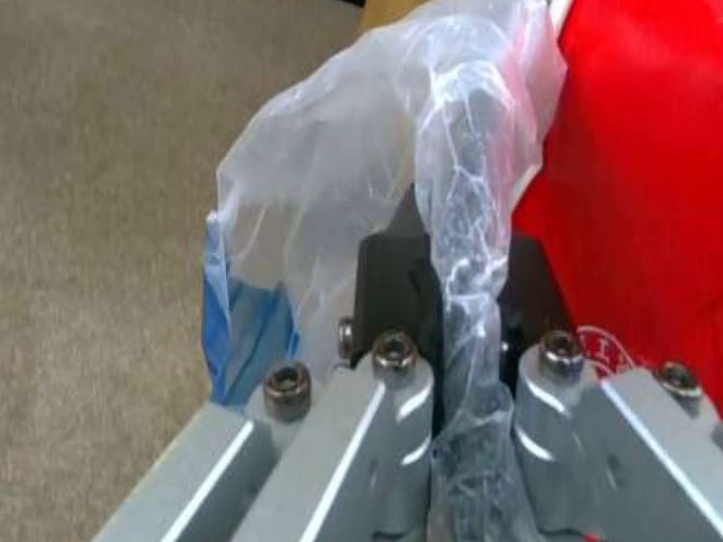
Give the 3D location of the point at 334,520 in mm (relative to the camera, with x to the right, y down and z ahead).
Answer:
(-3, 24, 72)

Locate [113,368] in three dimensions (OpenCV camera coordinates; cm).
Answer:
(-23.5, 6.9, 52.5)

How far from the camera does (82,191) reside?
24.20 inches

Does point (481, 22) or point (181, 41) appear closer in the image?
point (481, 22)

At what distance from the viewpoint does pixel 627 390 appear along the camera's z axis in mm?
82

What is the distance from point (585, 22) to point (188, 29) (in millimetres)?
796

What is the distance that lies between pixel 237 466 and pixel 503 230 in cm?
6.2

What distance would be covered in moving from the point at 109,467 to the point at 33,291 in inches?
6.38

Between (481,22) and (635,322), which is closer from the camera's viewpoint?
(481,22)

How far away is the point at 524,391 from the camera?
94 mm

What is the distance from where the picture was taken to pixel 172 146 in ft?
2.279

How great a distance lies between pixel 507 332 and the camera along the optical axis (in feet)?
0.342

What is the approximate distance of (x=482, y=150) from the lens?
0.111m

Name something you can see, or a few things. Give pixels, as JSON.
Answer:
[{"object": "clear bluish crinkled liner", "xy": [395, 139]}]

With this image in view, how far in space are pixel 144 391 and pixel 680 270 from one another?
483 millimetres

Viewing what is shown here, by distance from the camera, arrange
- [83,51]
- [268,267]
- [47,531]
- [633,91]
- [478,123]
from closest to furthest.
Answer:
[478,123], [633,91], [268,267], [47,531], [83,51]

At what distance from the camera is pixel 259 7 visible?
92.9 cm

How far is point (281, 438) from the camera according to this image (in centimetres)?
9.2
